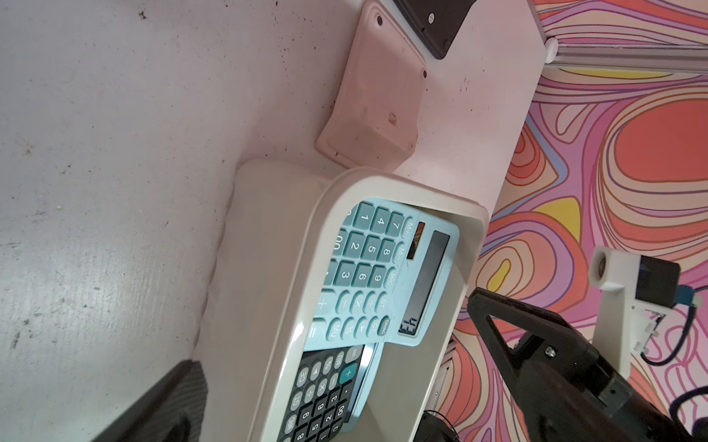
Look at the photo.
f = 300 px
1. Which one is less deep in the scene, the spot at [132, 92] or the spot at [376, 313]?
The spot at [132, 92], it seems.
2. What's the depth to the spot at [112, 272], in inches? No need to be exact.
9 inches from the camera.
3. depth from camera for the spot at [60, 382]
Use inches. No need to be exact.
Close to 9 inches.
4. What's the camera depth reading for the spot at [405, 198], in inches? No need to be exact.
About 7 inches.
